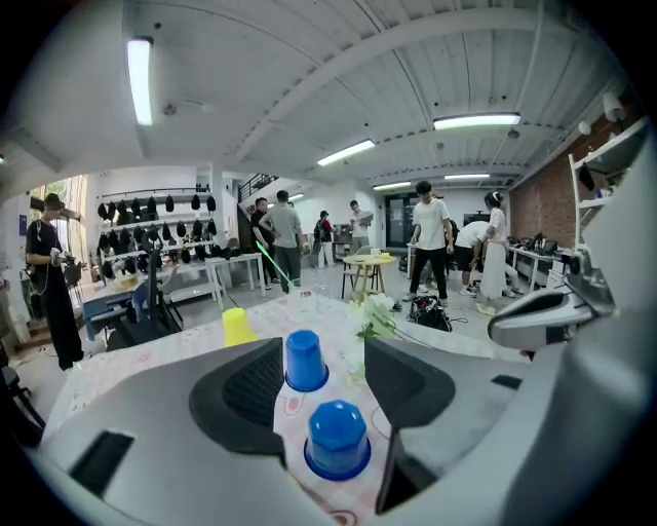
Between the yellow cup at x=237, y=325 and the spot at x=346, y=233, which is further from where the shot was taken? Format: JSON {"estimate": "spot at x=346, y=233"}
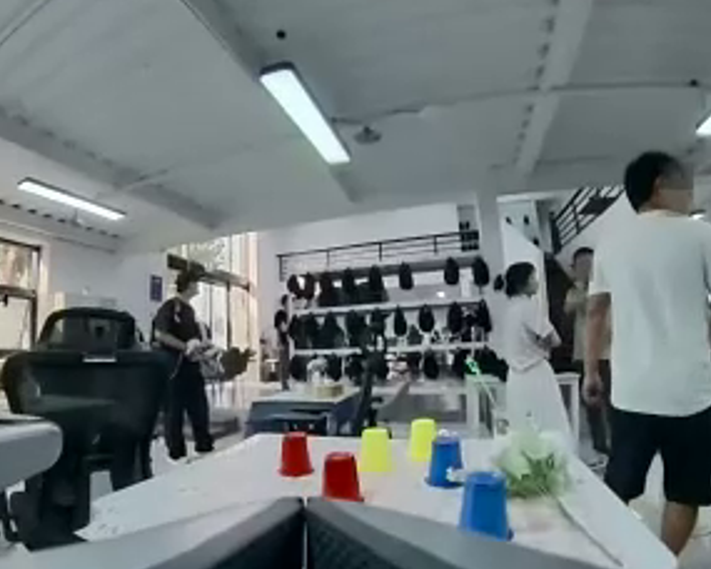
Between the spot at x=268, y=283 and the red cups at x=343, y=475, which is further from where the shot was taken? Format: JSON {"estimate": "spot at x=268, y=283"}
